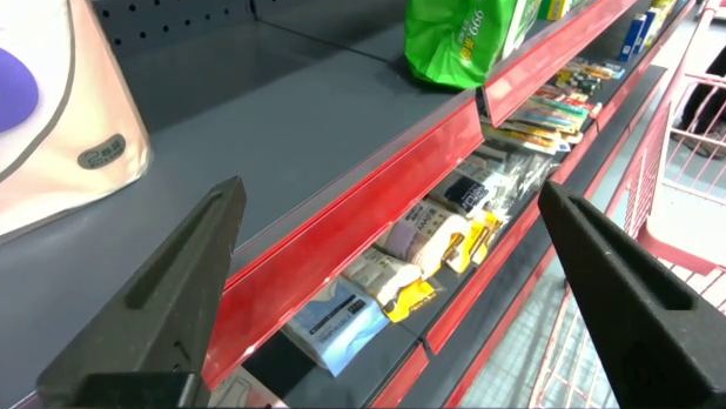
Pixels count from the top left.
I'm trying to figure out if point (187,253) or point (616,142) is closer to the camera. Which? Point (187,253).
